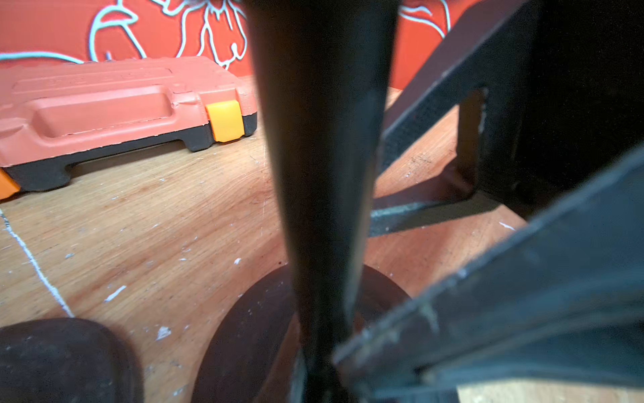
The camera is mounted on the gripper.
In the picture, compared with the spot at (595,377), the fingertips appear higher.
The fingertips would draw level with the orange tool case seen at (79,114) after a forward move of 15.3 cm.
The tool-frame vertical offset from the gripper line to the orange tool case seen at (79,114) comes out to 5.7 cm up.
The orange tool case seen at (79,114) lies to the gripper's left.
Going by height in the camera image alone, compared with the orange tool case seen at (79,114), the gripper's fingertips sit lower.
